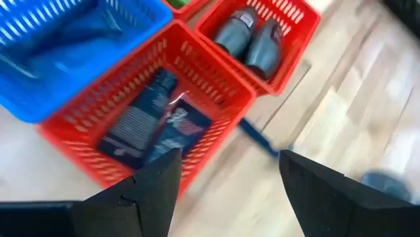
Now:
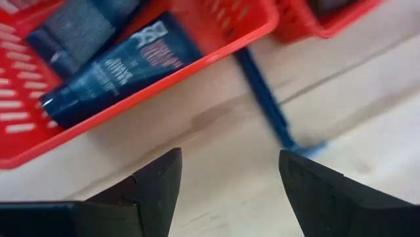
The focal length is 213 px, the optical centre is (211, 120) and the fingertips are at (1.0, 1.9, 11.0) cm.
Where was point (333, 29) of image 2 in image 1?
[280, 89]
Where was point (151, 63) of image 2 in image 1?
[186, 134]
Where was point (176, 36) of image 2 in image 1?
[192, 113]
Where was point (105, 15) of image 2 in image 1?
[153, 114]
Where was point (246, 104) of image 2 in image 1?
[244, 139]
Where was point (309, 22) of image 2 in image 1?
[268, 89]
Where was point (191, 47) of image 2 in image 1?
[203, 117]
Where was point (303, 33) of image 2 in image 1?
[263, 93]
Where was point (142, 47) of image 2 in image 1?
[176, 126]
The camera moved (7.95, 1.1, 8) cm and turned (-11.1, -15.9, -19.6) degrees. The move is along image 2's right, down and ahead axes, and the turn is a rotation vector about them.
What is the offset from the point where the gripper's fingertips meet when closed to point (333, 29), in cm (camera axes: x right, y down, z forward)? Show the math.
Same point in image 1: (280, 89)
Lens distortion: small
Without the rotation = (280, 89) rotated by (11.1, 15.9, 19.6) degrees = (374, 79)
Disparity in y = 79 - 29 = 50 px
Pixels from centre = 79 - 120 = -41 px
Depth = (focal length × move down - pixels from centre × move ahead) / disparity = (213 × 1.1 - (-41) × 8) / 50 = (234.3 - (-328)) / 50 = 562.3 / 50 = 11.2 cm
Right of the camera = (x - centre x) × depth / focal length = (333 - 211) × 11.2 / 213 = 6.4 cm
Down from the camera = (y - centre y) × depth / focal length = (29 - 120) × 11.2 / 213 = -4.8 cm
Offset = (right, down, depth) - fingertips = (6.4, -4.8, 11.2) - (1.0, 1.9, 11.0) = (5.4, -6.7, 0.2) cm
Is that point where the fingertips would close? no
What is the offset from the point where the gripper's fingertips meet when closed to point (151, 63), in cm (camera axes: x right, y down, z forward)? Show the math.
Same point in image 1: (186, 134)
Lens distortion: small
Without the rotation = (186, 134) rotated by (11.1, 15.9, 19.6) degrees = (248, 94)
Disparity in x = 248 - 151 = 97 px
Pixels from centre = 248 - 211 = 37 px
Depth = (focal length × move right - pixels from centre × move ahead) / disparity = (213 × 7.95 - 37 × 8) / 97 = (1693.35 - 296) / 97 = 1397.35 / 97 = 14.4 cm
Right of the camera = (x - centre x) × depth / focal length = (151 - 211) × 14.4 / 213 = -4.1 cm
Down from the camera = (y - centre y) × depth / focal length = (63 - 120) × 14.4 / 213 = -3.9 cm
Offset = (right, down, depth) - fingertips = (-4.1, -3.9, 14.4) - (1.0, 1.9, 11.0) = (-5.1, -5.8, 3.4) cm
Is that point where the fingertips would close? no
